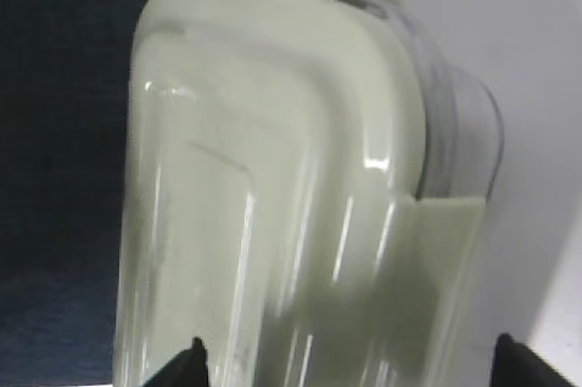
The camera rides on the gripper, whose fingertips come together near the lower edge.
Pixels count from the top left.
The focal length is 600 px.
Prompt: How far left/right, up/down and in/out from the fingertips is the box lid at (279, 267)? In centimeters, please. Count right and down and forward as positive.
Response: -1.4, -2.1, 1.1

